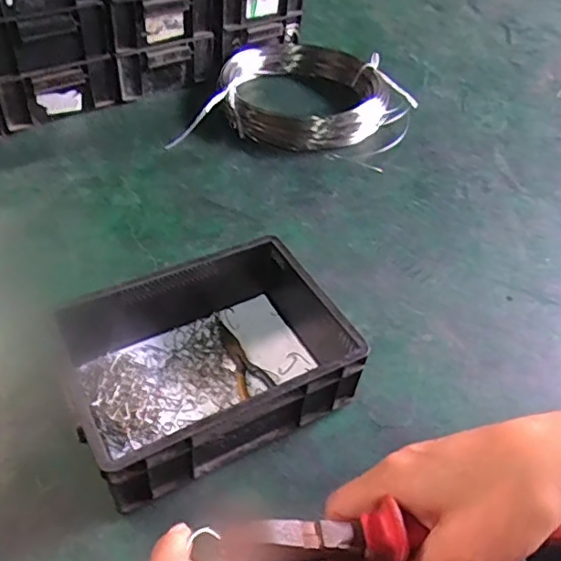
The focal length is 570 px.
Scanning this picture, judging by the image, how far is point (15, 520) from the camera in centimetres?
62.8

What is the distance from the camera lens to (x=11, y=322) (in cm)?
83.4

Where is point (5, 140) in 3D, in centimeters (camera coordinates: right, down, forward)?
(-55.5, -28.3, 115.0)

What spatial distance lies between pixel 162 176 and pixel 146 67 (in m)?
0.321

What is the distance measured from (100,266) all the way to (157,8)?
2.033 ft

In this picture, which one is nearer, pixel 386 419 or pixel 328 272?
pixel 386 419

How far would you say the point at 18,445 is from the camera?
0.706 meters

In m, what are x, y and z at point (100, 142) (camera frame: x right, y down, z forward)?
(-0.381, -0.290, 1.201)

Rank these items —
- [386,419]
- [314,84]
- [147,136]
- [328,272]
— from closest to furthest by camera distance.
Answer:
[386,419]
[328,272]
[147,136]
[314,84]

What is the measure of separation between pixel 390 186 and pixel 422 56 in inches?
27.13

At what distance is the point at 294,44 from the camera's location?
142.2cm

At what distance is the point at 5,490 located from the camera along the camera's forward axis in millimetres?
656

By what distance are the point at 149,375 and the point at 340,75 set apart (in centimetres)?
95.5

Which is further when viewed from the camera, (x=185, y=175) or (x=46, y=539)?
(x=185, y=175)

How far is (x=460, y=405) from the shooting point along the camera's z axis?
0.782m

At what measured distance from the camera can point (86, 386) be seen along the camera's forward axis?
74.4 cm

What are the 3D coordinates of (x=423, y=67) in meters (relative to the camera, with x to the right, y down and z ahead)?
(0.393, -0.586, 1.563)

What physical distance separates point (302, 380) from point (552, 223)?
2.305 ft

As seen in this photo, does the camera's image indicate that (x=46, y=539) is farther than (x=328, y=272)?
No

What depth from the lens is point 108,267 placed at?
922 mm

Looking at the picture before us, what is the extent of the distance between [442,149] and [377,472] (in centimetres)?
111.8

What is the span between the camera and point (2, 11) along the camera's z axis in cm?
102.7

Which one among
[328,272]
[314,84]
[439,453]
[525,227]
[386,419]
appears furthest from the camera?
[314,84]
